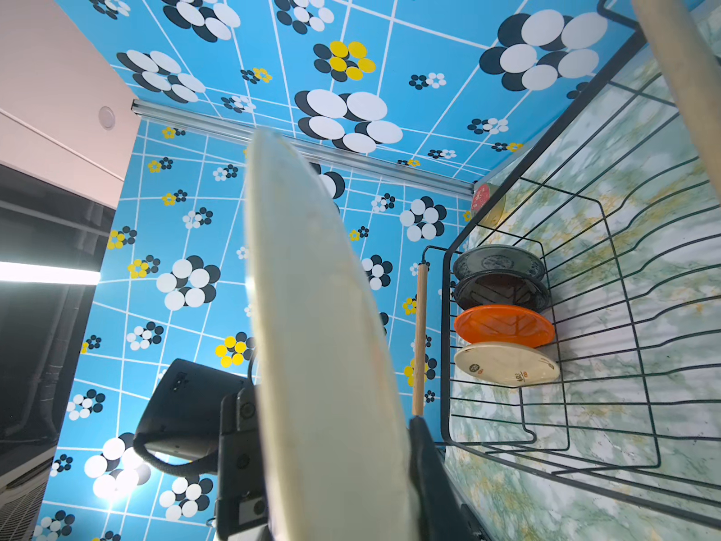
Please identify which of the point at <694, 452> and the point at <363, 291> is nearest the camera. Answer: point at <363, 291>
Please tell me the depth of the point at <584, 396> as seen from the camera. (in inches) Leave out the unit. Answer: 15.3
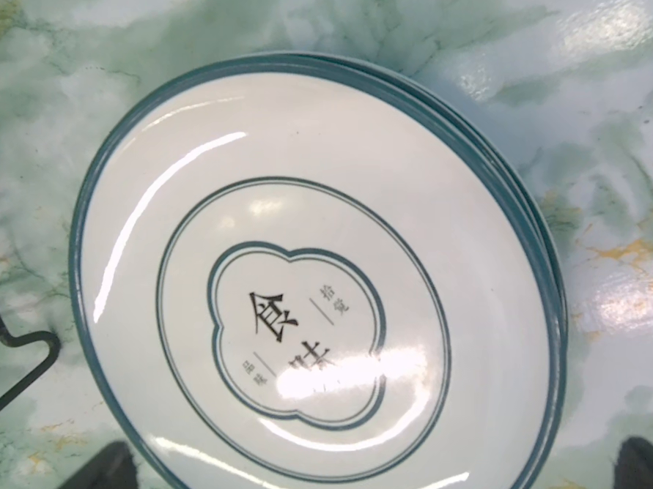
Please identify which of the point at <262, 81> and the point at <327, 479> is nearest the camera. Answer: point at <262, 81>
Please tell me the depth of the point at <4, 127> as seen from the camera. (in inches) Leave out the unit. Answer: 9.4
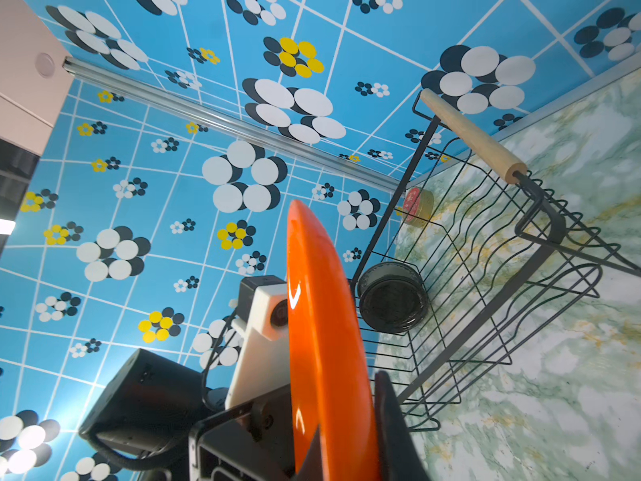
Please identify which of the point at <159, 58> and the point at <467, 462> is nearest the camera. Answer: point at <467, 462>
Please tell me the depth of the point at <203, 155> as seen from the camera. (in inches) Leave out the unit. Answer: 31.7
